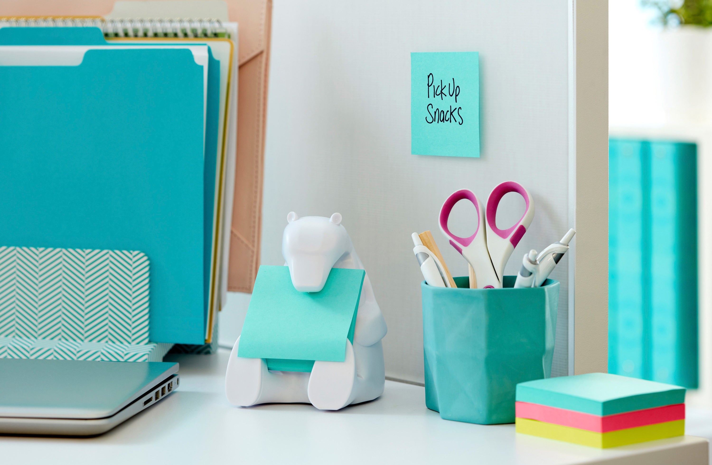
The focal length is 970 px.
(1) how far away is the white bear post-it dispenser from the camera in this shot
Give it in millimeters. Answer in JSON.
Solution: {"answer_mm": 655}
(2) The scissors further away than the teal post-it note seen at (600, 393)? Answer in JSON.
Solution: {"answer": true}
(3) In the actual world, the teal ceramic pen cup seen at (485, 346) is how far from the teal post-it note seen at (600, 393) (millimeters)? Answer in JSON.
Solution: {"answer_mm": 79}
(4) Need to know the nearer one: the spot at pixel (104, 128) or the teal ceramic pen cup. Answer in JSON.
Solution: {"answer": "teal ceramic pen cup"}
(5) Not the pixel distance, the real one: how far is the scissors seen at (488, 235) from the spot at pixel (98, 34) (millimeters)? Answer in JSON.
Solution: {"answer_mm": 373}
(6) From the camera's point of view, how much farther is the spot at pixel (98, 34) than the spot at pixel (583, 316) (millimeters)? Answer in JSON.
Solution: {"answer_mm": 139}
